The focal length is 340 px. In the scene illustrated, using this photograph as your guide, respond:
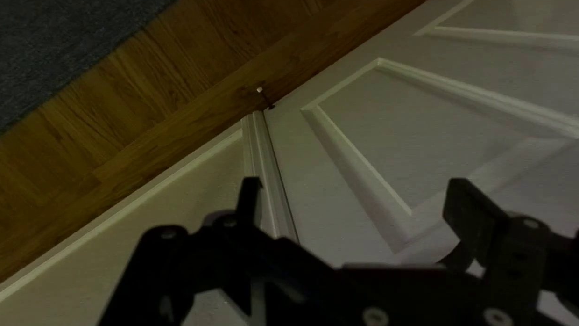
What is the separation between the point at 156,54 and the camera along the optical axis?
104.3 cm

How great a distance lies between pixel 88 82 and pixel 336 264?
0.99 meters

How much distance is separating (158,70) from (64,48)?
259 millimetres

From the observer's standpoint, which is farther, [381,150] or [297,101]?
[297,101]

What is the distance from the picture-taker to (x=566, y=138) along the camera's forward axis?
37.6 centimetres

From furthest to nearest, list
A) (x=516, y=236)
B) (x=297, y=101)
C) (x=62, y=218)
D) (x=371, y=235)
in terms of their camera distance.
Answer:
(x=62, y=218) → (x=297, y=101) → (x=371, y=235) → (x=516, y=236)

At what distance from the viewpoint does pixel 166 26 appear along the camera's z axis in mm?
1017

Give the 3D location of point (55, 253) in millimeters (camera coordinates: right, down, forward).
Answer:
(-793, 306, 1169)

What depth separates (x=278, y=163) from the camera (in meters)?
0.74

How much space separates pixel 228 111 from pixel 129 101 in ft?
1.01

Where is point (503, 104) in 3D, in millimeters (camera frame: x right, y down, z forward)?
(300, -82, 478)

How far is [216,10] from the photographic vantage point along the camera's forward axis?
40.20 inches

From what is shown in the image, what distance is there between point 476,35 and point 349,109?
293mm

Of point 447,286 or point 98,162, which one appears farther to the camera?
point 98,162

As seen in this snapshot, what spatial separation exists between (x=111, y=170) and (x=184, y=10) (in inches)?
22.78

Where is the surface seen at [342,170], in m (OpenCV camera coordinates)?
(0.090, 0.012, 0.578)

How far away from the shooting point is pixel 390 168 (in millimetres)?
505

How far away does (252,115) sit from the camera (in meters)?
1.11

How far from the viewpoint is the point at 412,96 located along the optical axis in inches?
25.62

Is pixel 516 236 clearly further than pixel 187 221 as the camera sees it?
No

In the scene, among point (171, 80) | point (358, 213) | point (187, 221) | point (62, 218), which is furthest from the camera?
point (62, 218)

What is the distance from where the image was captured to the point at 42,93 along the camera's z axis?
1034 mm

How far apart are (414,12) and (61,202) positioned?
4.327ft
